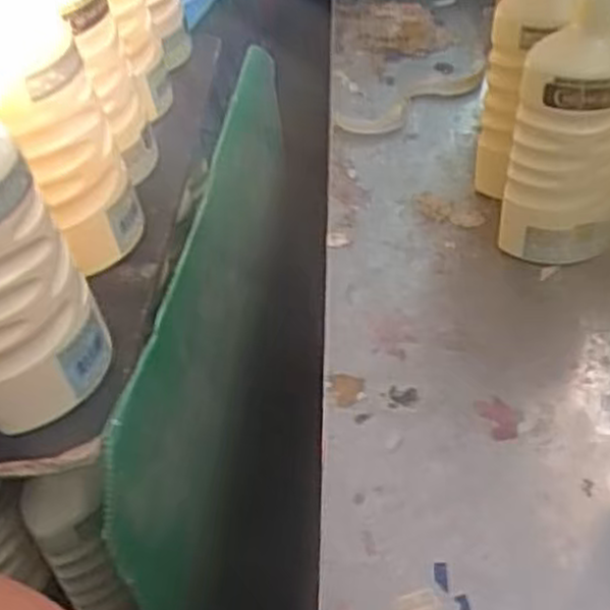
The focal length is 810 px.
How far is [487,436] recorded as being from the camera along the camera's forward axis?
53.5 cm

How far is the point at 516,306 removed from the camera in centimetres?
63.0

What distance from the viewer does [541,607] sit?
44.1cm

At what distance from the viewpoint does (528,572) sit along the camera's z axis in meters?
0.46

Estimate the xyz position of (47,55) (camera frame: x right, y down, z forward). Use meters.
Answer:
(-0.164, -0.161, 0.558)

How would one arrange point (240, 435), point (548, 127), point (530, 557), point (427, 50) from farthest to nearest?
point (427, 50), point (240, 435), point (548, 127), point (530, 557)

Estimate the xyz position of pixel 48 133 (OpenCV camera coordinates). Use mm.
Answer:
(-168, -114, 574)

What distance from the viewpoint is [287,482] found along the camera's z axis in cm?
77.6

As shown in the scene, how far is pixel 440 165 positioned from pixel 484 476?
0.36 meters

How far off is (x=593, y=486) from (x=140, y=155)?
1.498 feet

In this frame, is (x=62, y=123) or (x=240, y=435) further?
(x=240, y=435)

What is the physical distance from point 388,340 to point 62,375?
0.23 metres

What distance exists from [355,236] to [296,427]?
19.6 centimetres

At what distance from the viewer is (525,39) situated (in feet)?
2.03

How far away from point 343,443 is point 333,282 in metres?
0.16

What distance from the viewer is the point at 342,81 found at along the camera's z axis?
860mm

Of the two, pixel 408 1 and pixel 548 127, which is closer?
pixel 548 127

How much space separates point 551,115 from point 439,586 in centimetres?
33.9

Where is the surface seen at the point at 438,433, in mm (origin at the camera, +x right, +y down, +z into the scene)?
(91, 87, 540)

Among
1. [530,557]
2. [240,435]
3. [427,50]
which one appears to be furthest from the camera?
[427,50]

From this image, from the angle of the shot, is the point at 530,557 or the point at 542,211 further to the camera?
the point at 542,211

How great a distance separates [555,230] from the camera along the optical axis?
2.105 feet

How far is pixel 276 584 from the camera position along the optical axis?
0.77 meters
